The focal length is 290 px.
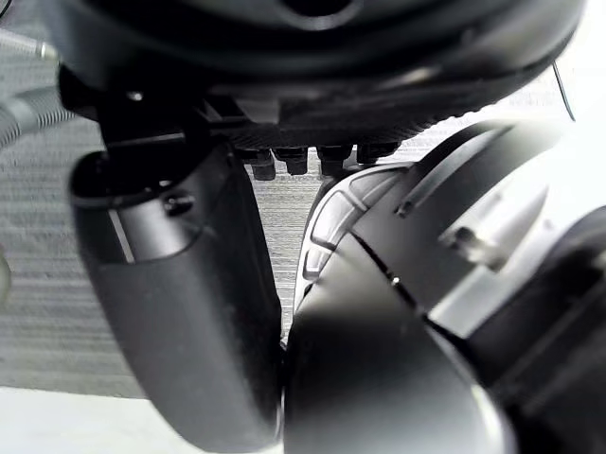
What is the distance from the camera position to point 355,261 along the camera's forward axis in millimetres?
79

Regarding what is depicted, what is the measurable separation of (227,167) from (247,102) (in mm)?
13

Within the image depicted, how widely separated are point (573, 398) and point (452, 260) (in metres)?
0.03

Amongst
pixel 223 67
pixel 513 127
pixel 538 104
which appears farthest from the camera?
pixel 538 104

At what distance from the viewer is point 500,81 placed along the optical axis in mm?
51

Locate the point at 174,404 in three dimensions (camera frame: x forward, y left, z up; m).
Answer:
(0.060, 0.028, -0.036)

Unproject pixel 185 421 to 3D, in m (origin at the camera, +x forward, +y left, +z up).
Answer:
(0.063, 0.027, -0.042)

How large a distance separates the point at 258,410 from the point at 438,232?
5.9 cm

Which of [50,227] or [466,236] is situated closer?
[466,236]

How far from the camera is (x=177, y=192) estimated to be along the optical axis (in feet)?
0.14

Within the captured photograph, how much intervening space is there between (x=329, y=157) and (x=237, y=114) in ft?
0.25

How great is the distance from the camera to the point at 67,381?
68.9 cm

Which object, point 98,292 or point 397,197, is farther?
point 397,197

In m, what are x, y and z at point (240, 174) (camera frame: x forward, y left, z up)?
(0.063, 0.015, 0.012)

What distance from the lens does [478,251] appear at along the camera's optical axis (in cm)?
6.0

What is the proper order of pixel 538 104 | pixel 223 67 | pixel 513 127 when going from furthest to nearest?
1. pixel 538 104
2. pixel 513 127
3. pixel 223 67

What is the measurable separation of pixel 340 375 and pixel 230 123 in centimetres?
6.2

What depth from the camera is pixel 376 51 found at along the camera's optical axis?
4.4 centimetres

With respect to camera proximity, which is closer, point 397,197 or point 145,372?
point 145,372

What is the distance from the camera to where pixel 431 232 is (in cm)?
6.8

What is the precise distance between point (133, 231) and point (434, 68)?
0.05m

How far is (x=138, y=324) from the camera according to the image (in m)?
0.05

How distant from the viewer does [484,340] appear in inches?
2.14
